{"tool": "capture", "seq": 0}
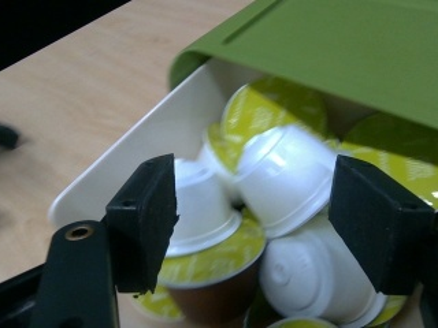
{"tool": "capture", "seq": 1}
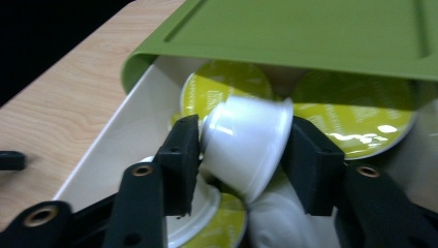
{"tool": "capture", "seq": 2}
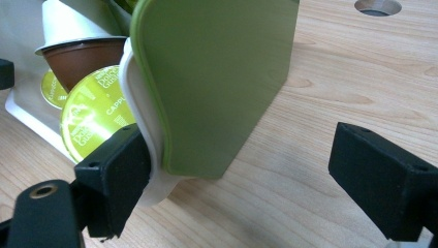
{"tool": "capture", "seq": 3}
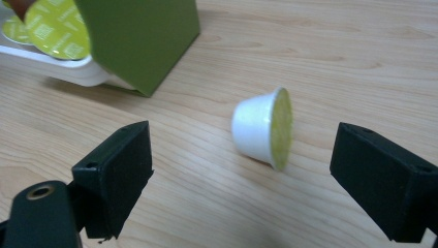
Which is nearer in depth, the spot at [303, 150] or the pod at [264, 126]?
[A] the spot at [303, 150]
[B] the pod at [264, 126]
B
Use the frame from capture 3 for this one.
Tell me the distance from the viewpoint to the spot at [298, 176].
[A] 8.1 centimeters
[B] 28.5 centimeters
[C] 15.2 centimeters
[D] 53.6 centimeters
C
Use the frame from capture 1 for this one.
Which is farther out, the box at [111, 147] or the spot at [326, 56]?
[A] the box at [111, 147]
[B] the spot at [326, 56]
A
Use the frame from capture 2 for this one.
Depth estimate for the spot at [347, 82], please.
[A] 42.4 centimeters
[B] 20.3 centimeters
B
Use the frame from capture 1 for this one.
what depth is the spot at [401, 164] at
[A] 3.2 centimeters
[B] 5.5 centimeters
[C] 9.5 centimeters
C
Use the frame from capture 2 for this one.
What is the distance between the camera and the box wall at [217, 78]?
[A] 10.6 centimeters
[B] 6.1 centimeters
A
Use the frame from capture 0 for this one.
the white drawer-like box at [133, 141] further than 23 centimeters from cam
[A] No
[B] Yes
A
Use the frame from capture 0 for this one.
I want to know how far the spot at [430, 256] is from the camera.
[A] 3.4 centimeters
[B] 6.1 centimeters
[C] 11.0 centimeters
B
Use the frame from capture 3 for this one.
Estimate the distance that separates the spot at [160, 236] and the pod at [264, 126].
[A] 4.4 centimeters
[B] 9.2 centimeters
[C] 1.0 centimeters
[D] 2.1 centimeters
B
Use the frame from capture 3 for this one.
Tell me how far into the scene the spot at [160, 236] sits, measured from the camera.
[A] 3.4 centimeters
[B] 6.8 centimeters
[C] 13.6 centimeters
C
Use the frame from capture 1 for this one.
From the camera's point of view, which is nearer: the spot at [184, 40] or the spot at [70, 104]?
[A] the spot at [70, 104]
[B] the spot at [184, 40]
B
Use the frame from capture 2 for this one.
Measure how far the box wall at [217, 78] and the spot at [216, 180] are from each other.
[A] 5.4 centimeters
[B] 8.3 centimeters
B
